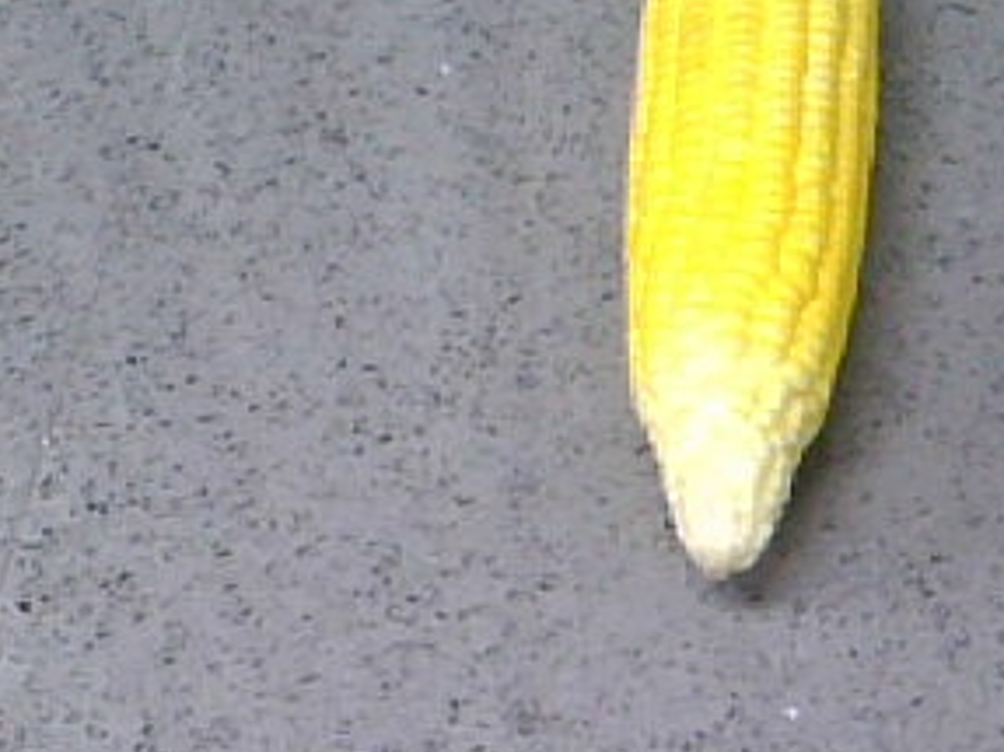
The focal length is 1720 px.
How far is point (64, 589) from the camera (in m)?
0.32
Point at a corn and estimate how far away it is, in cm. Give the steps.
Pixel: (757, 68)
Endpoints: (629, 185), (866, 208)
Apparent span = sqrt((866 - 629)**2 + (208 - 185)**2) = 238 px
Real span ~ 4.5 cm
Depth = focal length * real span / apparent span = 1720 * 4.5 / 238 = 32.5 cm
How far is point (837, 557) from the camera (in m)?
0.32
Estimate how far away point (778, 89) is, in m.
0.33
